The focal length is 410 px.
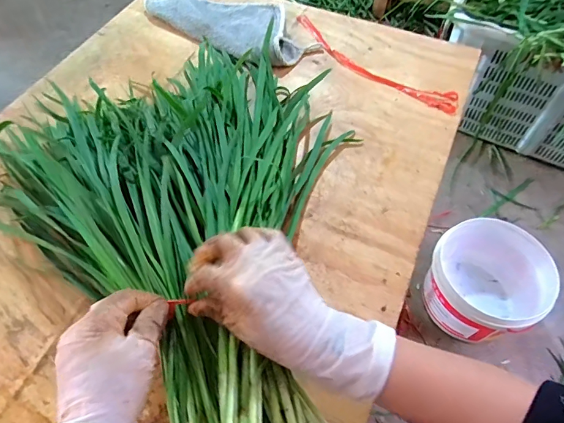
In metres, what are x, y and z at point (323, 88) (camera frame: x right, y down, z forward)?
(0.063, -0.189, 0.633)

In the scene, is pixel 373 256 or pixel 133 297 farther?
pixel 373 256

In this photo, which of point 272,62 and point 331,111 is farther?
point 272,62

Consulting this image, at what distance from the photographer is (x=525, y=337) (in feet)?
3.02

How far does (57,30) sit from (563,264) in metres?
1.99

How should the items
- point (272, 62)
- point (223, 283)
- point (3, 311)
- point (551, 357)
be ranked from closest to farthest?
point (223, 283)
point (3, 311)
point (272, 62)
point (551, 357)

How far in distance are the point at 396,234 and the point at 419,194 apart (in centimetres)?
7.1

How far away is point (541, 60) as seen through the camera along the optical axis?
96.6 centimetres

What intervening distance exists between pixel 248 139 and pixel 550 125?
3.373 ft

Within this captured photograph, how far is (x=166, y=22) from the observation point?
0.71m

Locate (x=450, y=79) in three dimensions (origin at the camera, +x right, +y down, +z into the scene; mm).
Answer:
(263, -206, 641)

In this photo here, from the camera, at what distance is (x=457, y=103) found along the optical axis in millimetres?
612

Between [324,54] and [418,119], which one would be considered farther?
[324,54]

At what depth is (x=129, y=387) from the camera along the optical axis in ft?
0.85

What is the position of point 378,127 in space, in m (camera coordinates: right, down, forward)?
(0.137, -0.120, 0.584)

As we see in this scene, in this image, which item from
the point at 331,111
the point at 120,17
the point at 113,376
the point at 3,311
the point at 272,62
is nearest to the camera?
the point at 113,376

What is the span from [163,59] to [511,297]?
3.086 ft

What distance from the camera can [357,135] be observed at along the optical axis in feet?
1.89

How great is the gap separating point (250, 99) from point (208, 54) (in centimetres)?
12.7

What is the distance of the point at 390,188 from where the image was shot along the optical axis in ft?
1.71

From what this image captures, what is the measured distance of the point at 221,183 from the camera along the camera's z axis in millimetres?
447

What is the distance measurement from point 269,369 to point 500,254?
2.772ft

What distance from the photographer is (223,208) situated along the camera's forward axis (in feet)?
1.36
